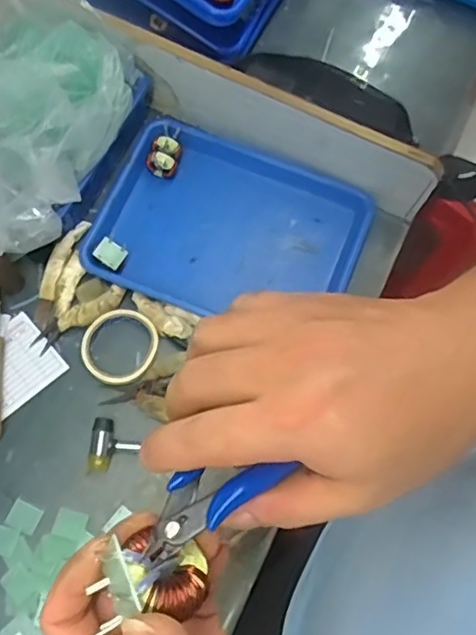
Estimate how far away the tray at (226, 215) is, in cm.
78.3
